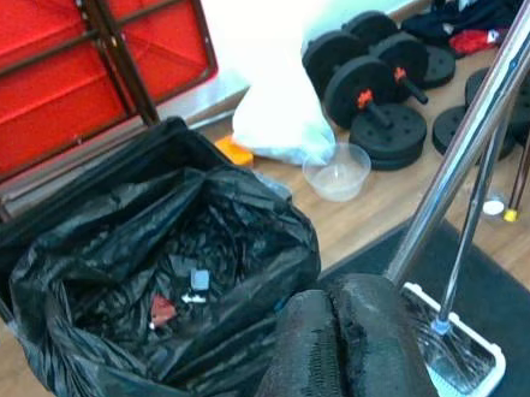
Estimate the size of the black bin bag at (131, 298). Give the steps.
Physical span ≈ 46.1 cm
Edge pixels: (29, 362), (286, 203)
Apparent span = √((286 - 29)² + (362 - 203)²) = 302 px
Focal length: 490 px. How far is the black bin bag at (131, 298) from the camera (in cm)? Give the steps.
Depth = focal length × physical span / apparent span = 490 × 46.1 / 302 = 74.8 cm
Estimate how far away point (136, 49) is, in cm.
103.3
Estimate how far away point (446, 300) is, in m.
0.781
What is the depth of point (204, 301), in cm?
90.0
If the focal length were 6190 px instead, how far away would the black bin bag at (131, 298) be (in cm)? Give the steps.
Depth = focal length × physical span / apparent span = 6190 × 46.1 / 302 = 944.9 cm
